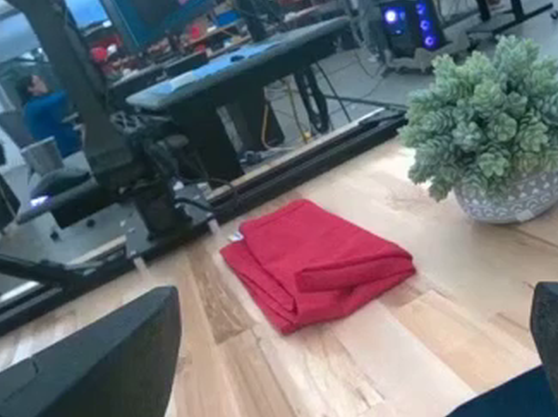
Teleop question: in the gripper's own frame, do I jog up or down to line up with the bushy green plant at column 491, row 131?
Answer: down
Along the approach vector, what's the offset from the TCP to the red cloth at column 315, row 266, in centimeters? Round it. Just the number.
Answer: 32
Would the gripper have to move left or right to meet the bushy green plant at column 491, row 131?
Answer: right
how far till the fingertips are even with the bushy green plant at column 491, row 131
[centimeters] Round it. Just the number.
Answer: 30
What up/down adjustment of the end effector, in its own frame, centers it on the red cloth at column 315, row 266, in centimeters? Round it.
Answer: down 15
